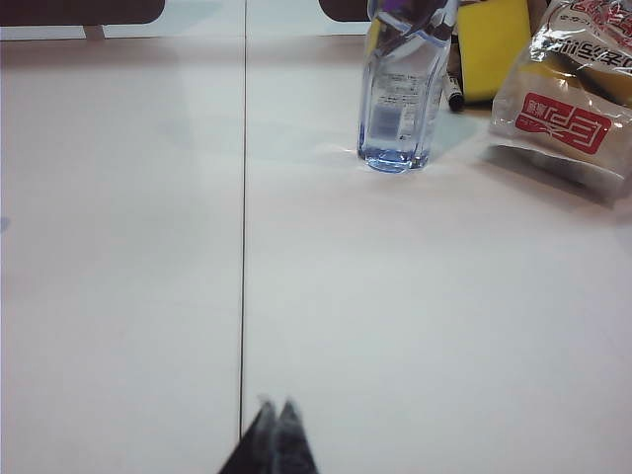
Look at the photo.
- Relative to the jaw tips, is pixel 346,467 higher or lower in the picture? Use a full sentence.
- In the picture, pixel 346,467 appears lower than the jaw tips.
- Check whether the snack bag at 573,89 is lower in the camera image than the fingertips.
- No.
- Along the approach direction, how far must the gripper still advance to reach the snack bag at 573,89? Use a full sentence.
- Moving straight along its axis, the tool tip reaches the level of the snack bag at 573,89 after 26.7 centimeters.
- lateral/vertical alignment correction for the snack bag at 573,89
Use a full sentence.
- Aiming the tool tip at the snack bag at 573,89 without moving forward requires 18.1 centimeters to the right and 0.3 centimeters up.
